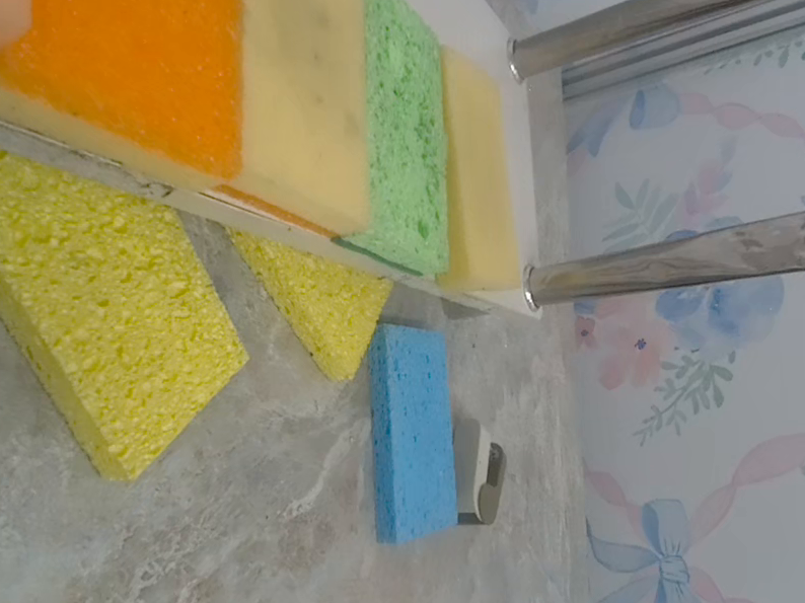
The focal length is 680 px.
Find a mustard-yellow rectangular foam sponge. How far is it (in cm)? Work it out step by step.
Pixel: (487, 267)
Opposite edges: (480, 289), (482, 71)
Size in pixels = sqrt((482 - 480)^2 + (289 - 71)^2) = 218 px
Physical size ≈ 12.2 cm
Depth = focal length * physical size / size in pixels = 680 * 12.2 / 218 = 38.1 cm
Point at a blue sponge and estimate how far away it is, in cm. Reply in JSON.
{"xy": [406, 351], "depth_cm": 42.2}
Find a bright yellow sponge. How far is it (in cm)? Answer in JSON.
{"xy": [332, 300], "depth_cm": 35.6}
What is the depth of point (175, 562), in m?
0.273
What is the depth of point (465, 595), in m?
0.481
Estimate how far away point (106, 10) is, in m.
0.171
